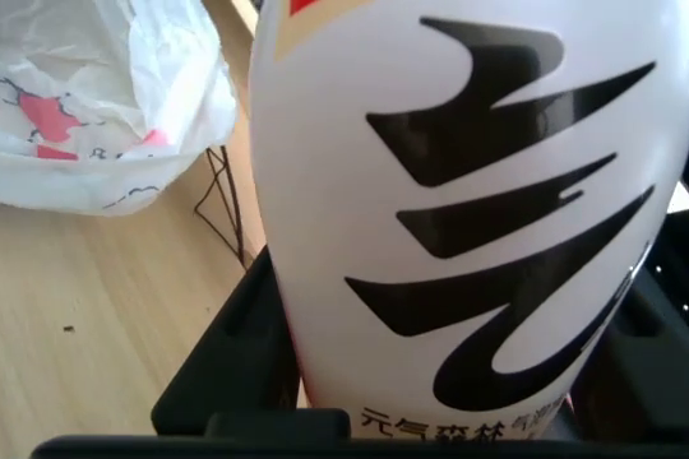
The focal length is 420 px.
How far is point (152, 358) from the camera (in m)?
0.265
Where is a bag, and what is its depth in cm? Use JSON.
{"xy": [112, 101], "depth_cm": 34.6}
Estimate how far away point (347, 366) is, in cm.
7.3
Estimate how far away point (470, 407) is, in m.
0.073
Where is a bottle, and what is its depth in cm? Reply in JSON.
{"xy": [472, 125], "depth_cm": 5.1}
